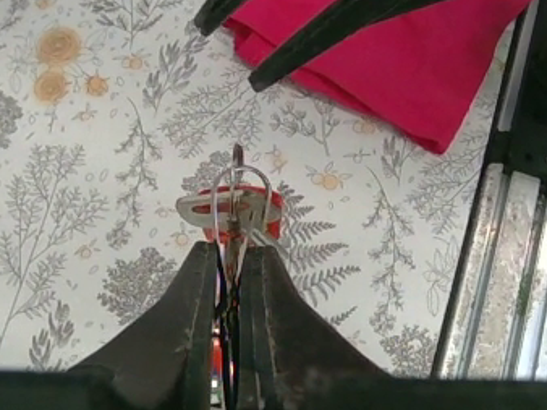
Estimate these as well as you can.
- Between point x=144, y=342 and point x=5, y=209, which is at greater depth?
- point x=5, y=209
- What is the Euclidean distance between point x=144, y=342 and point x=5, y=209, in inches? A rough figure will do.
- 17 inches
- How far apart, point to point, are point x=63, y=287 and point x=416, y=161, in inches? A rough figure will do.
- 11 inches
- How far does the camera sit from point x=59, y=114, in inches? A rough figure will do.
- 20 inches
